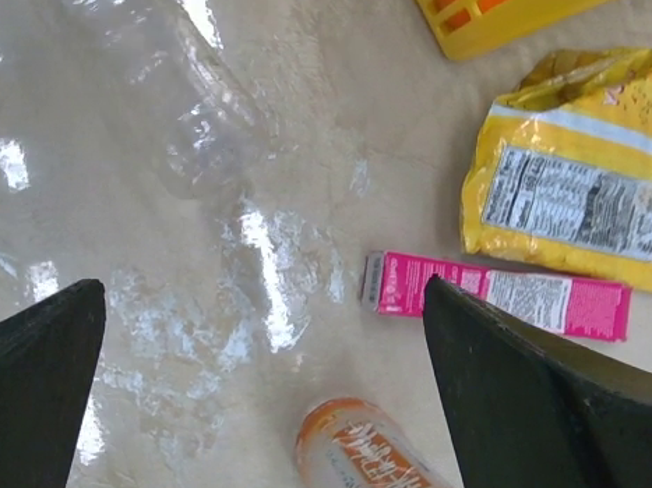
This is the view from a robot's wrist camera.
<question>Would it be wrong to say the gripper is to the right of the pink packet located at (567, 306) in the wrist camera image?</question>
<answer>yes</answer>
<question>Which direction, right or left, do you sweep the pink packet located at (567, 306) to get it closer to the gripper, as the camera sees it?</question>
<answer>left</answer>
<question>Should a centred tool travel towards or away from the left side of the frame to grab the yellow snack bag located at (582, 184)?</question>
<answer>away from</answer>
